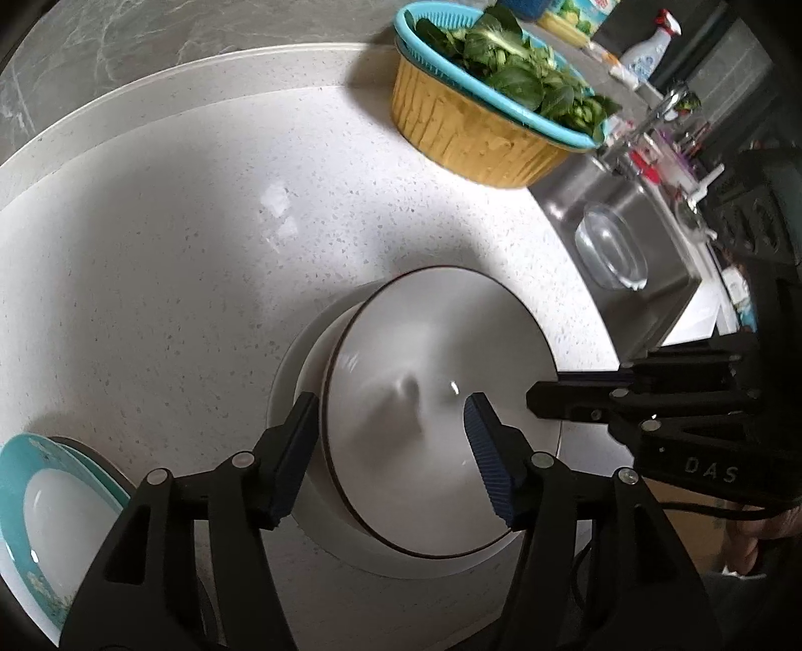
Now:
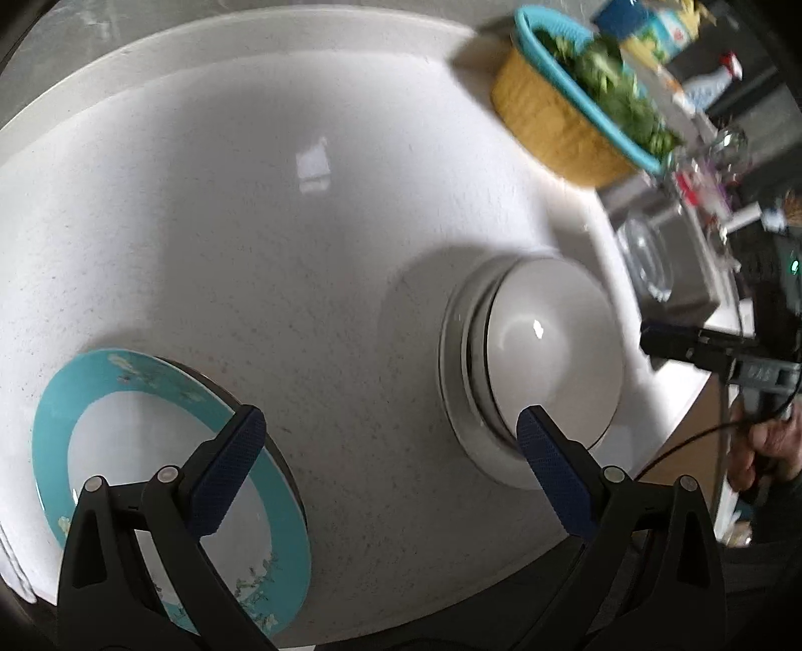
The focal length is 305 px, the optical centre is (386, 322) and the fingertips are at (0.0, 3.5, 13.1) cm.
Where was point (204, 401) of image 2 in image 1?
[99, 484]
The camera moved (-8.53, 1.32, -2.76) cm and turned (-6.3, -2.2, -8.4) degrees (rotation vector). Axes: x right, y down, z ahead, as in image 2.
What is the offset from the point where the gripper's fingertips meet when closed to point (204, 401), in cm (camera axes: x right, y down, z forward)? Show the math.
Match in image 1: (99, 484)
Lens distortion: too large to triangulate
Estimated depth ~ 15.5 cm
Right of the camera ~ -10.9 cm
Down from the camera ~ 4.8 cm
Offset = (right, down, depth) - fingertips = (-10.9, 4.8, 15.5) - (0.0, 3.5, 13.1) = (-10.9, 1.3, 2.4) cm
Between the fingers? no
